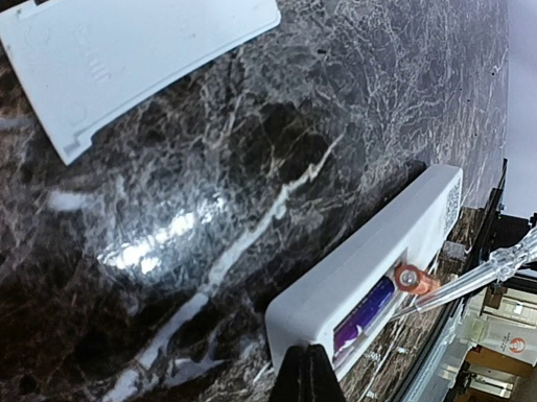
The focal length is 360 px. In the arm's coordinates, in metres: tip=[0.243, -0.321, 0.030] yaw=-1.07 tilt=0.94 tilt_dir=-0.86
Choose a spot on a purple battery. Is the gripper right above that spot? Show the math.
Purple battery: pixel (377, 298)
Where the gripper would land: (261, 336)
Gap right in the image ≈ 0.036 m
Gap up in the image ≈ 0.002 m
Image right, in the arm's axes = (cos(yaw), sin(yaw)) = (cos(-1.07), sin(-1.07)) = (0.480, -0.877)
Image up, in the arm's axes = (-sin(yaw), cos(yaw)) = (0.877, 0.480)
Move = gap right * image right + gap up * image up = 0.036 * (0.480, -0.877) + 0.002 * (0.877, 0.480) = (0.019, -0.031) m
Goal = tip + move = (0.243, -0.321) + (0.019, -0.031) = (0.262, -0.352) m
Length of the move = sqrt(0.019^2 + (-0.031)^2) = 0.036 m
Lined up (within 0.02 m)? 0.036 >= 0.02, so no
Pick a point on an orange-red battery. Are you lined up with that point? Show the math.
Orange-red battery: pixel (415, 282)
Where the gripper would land: (261, 336)
Gap right in the image ≈ 0.049 m
Gap up in the image ≈ 0.004 m
Image right, in the arm's axes = (cos(yaw), sin(yaw)) = (cos(-1.07), sin(-1.07)) = (0.480, -0.877)
Image up, in the arm's axes = (-sin(yaw), cos(yaw)) = (0.877, 0.480)
Move = gap right * image right + gap up * image up = 0.049 * (0.480, -0.877) + 0.004 * (0.877, 0.480) = (0.027, -0.041) m
Goal = tip + move = (0.243, -0.321) + (0.027, -0.041) = (0.270, -0.362) m
Length of the move = sqrt(0.027^2 + (-0.041)^2) = 0.049 m
Lined up (within 0.02 m)? 0.049 >= 0.02, so no
